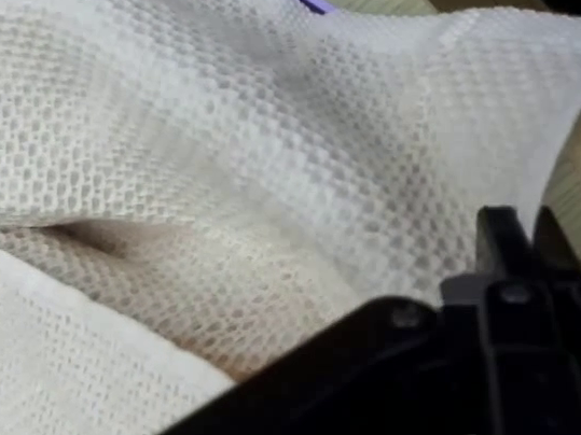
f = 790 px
(1) Estimate how far from the lens pixel (147, 279) is. (Unit: cm) Just the number.
Solution: 24.6
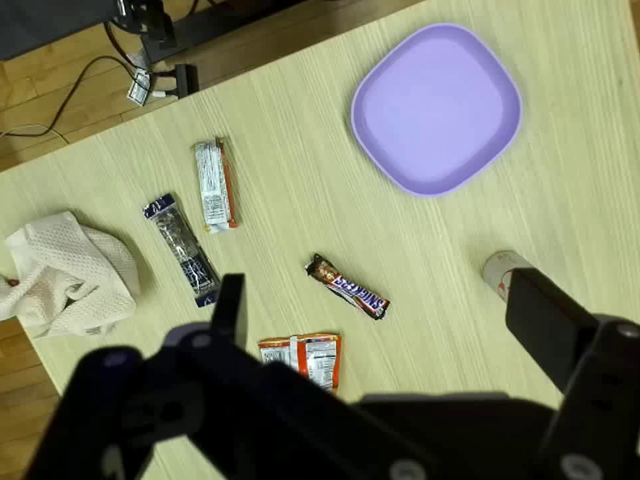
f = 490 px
(2) Estimate how far from the lens pixel (1, 114) is. (Unit: cm) Just the number.
Solution: 132.5
